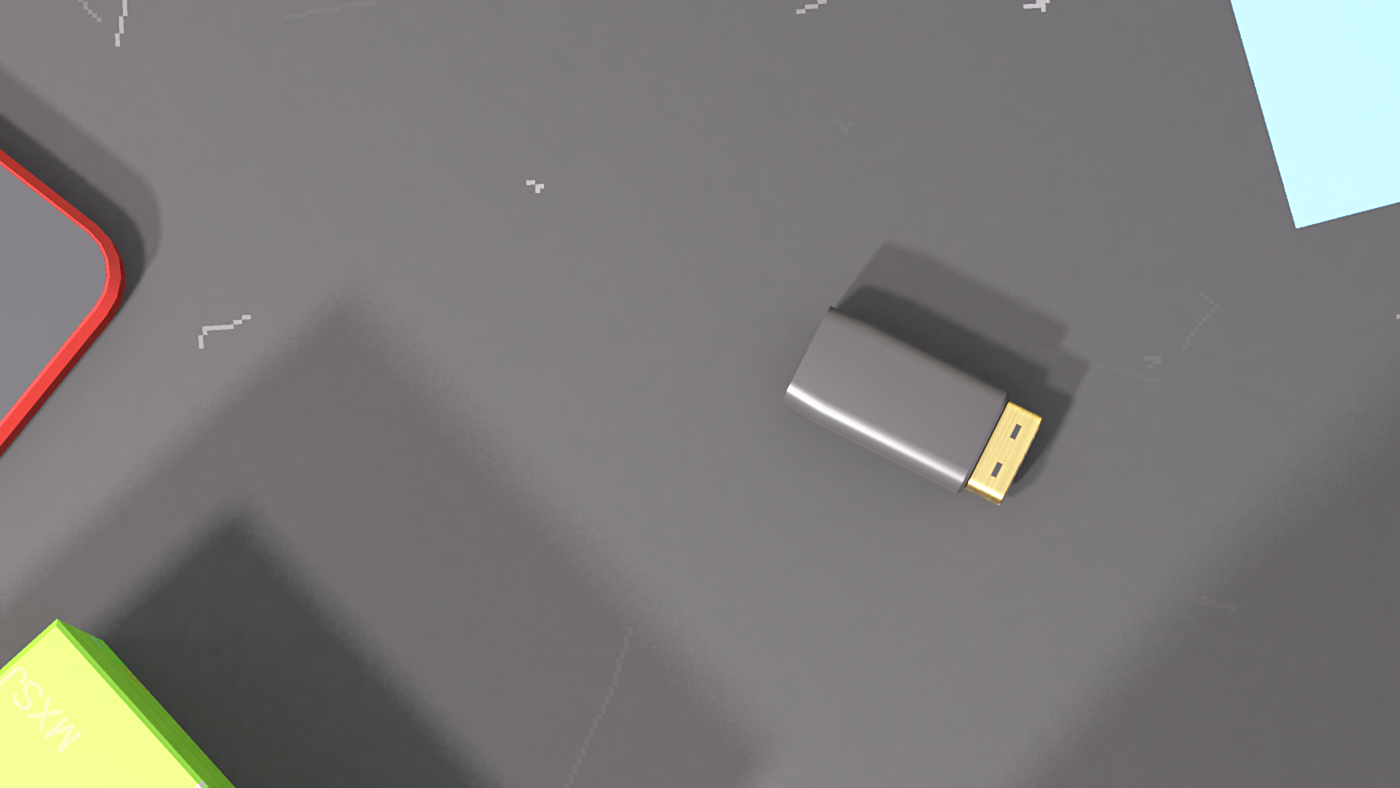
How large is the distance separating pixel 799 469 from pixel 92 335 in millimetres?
111

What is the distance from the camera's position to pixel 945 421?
0.579m

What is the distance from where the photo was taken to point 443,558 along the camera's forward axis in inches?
23.10

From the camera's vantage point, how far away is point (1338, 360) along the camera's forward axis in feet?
1.939

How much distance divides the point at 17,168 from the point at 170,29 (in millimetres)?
33

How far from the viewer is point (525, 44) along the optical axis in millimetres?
598

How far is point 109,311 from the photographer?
586 millimetres

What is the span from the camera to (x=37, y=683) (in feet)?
1.772

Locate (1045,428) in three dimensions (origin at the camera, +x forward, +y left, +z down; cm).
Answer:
(59.0, -5.4, 0.5)

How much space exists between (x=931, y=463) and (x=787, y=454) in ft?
0.079

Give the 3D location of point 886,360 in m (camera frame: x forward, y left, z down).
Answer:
(0.580, -0.029, -0.005)

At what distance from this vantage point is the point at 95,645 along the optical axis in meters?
0.564

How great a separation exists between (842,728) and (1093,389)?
0.066 m

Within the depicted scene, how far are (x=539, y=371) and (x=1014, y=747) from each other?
0.094m

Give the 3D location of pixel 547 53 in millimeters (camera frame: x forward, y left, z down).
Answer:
(598, 24, -54)

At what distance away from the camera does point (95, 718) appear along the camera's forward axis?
0.540m

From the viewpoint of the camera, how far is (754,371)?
0.591 metres

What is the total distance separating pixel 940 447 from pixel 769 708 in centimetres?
4.8
